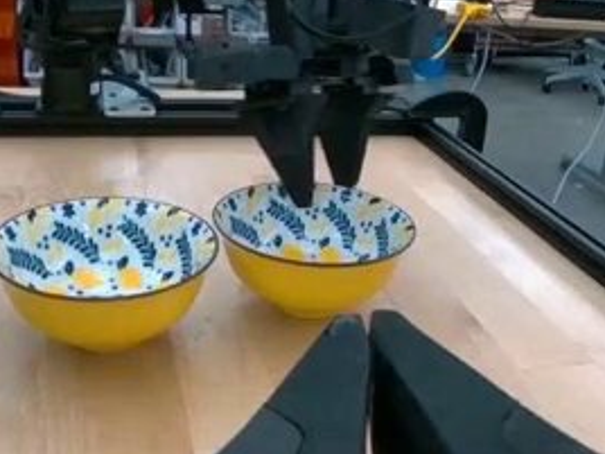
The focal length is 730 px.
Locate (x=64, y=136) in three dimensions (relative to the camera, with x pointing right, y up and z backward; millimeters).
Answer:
(-242, 91, -734)

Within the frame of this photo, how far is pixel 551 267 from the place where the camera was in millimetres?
540

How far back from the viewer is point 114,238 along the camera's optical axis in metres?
0.45

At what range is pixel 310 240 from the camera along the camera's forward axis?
1.636 ft

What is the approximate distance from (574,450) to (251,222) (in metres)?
0.42

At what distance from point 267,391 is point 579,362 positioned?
18.4cm

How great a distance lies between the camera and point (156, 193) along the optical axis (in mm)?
615

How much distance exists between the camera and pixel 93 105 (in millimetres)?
734

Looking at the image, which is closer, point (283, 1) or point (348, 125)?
point (283, 1)

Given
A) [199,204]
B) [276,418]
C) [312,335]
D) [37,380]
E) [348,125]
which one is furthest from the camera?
[199,204]

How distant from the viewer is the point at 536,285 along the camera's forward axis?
1.675 feet

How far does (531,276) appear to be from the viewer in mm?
522

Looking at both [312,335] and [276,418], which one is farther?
[312,335]

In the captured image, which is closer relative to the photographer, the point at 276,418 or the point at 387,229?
the point at 276,418

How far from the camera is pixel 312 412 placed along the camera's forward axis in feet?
0.24

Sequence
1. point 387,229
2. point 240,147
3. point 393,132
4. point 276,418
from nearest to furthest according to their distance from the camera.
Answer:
point 276,418, point 387,229, point 240,147, point 393,132

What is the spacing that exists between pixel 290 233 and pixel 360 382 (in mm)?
418

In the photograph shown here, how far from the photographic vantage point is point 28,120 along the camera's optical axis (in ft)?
2.37

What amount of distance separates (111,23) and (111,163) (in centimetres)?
13.5

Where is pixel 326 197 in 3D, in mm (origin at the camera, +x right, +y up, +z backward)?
(16, 20, -502)

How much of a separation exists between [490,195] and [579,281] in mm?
161

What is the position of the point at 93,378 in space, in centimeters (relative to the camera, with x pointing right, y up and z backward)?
(-10.8, -7.8, -37.6)

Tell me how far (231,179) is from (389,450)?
57.7 centimetres
